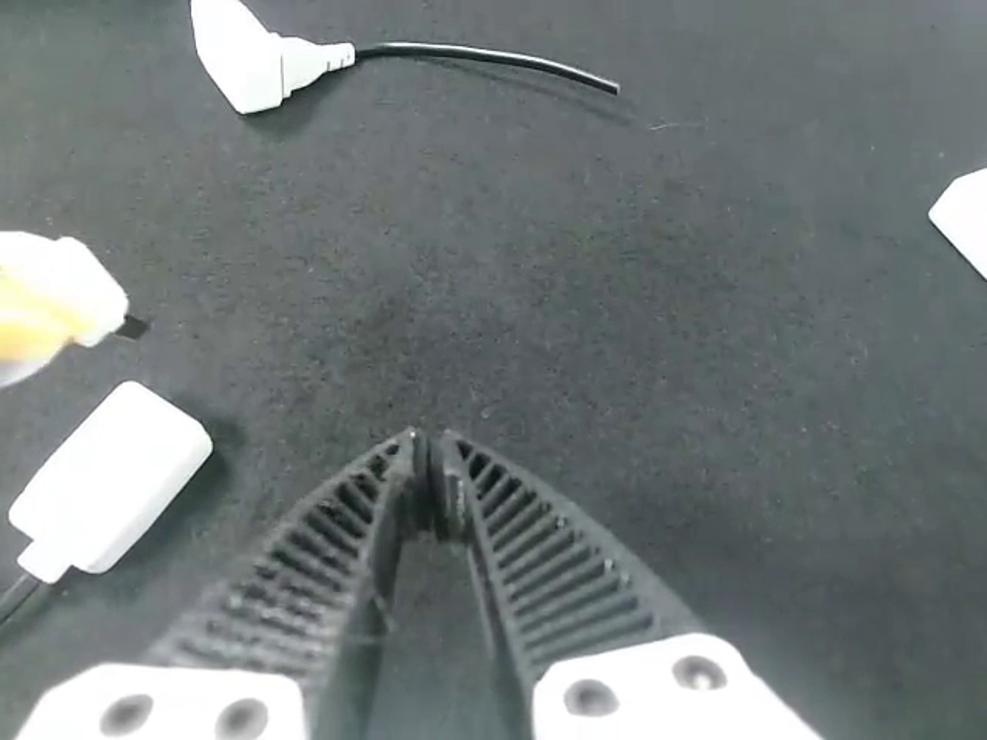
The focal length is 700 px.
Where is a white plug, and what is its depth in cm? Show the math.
Position in the image: (104, 486)
Endpoints: (58, 450), (147, 527)
Size in pixels = √((147 - 58)² + (527 - 450)²) = 118 px
Physical size ≈ 3.4 cm
Depth = focal length × physical size / size in pixels = 700 × 3.4 / 118 = 20.2 cm
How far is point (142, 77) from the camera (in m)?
0.316
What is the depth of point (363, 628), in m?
0.093
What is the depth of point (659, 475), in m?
0.211
